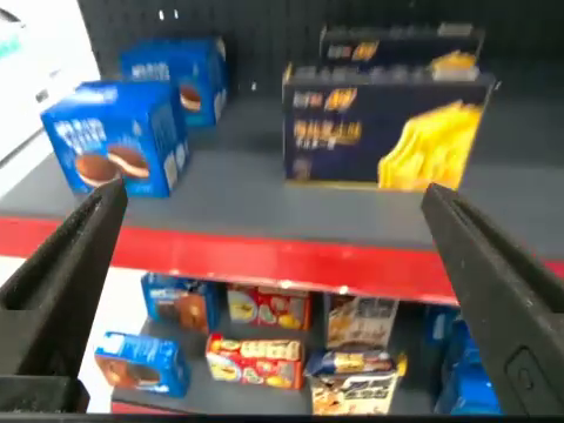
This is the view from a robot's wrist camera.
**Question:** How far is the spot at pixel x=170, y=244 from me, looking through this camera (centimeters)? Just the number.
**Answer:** 33.6

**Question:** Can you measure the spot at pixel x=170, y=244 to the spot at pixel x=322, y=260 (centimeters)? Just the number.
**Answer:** 13.4

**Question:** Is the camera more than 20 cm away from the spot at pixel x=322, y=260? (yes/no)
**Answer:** Yes.

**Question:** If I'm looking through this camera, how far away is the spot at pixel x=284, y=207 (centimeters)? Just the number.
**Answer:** 35.0

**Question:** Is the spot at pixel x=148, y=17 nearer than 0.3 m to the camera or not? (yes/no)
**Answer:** No.

